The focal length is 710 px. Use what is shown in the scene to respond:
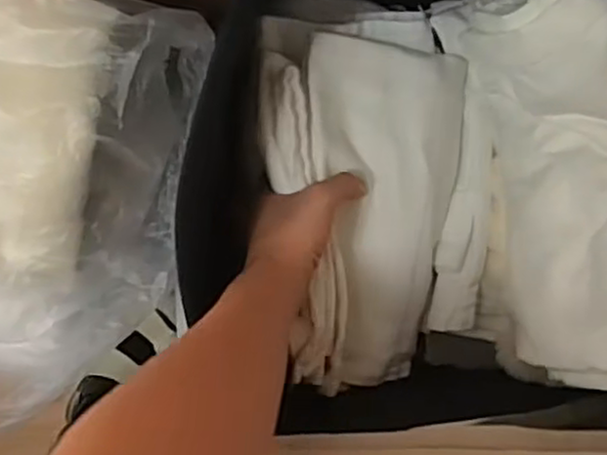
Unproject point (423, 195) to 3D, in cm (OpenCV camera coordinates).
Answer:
(8.7, -2.3, 50.6)

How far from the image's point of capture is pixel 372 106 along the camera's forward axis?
504 mm

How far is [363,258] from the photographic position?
0.51 metres

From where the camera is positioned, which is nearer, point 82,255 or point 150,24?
point 150,24

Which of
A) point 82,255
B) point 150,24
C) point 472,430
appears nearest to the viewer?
point 472,430

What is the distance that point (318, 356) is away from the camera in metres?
0.47

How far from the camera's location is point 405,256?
0.51 m

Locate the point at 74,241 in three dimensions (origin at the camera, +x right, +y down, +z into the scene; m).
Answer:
(-0.155, 0.009, 0.500)

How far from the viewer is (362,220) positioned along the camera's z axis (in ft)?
1.67

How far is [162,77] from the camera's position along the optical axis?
51.9cm

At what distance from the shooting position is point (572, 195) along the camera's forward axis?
38.5cm

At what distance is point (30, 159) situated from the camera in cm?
45.8

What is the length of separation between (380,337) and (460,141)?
0.16m

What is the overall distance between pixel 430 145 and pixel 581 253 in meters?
0.16

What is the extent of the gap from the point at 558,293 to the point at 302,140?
194 mm

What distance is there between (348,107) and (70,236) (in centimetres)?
21.1

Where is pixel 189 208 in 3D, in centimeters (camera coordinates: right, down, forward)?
(-6.2, -1.1, 39.3)

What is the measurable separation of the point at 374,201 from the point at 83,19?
22.8 cm

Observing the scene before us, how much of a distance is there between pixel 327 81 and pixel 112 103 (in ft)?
0.47

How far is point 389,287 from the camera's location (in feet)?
1.68

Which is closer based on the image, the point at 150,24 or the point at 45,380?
the point at 150,24

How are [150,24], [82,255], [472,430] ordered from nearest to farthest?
[472,430]
[150,24]
[82,255]
